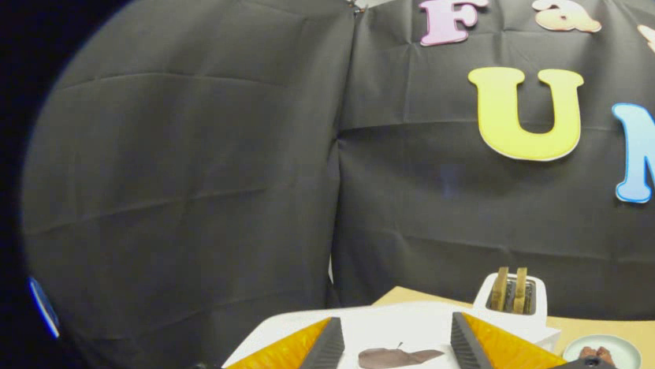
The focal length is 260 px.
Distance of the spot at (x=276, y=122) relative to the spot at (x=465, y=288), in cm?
roughly 87.6 centimetres
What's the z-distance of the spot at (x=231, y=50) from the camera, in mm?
It's about 702 millimetres away.
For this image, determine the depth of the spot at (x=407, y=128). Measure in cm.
Maybe 79.5 centimetres.
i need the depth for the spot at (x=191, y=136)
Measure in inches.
26.0 inches from the camera.
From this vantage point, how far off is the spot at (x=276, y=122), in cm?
About 83.1 centimetres.
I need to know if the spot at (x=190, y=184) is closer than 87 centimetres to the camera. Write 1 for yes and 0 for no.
1
